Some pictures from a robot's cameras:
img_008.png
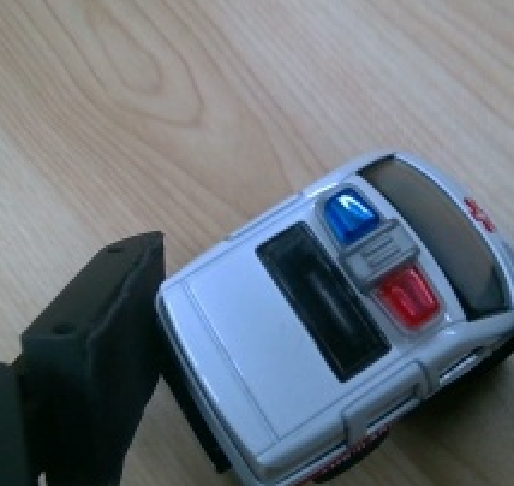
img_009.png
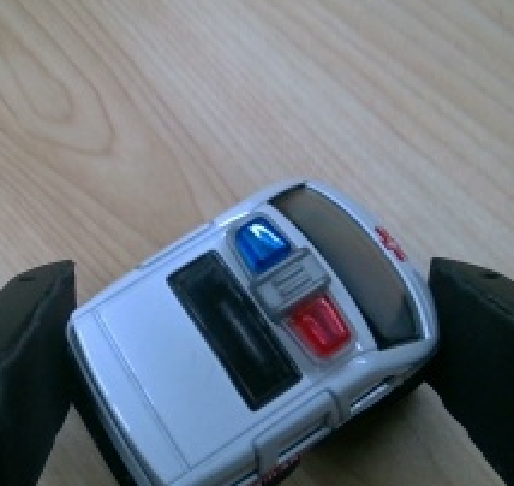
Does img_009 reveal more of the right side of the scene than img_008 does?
yes
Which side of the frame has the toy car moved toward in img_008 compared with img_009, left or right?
right
